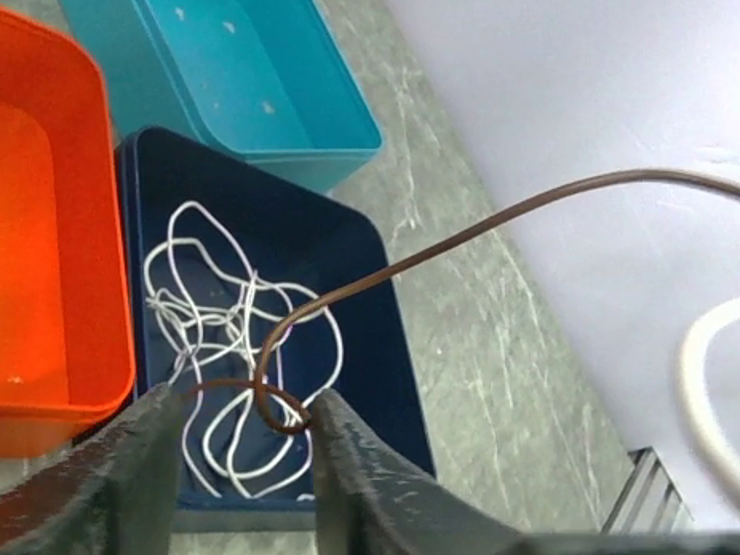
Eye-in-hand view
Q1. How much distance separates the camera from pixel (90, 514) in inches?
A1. About 3.1 inches.

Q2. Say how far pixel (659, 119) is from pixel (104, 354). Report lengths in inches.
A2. About 25.7 inches.

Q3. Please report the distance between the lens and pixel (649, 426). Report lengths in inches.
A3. About 31.9 inches.

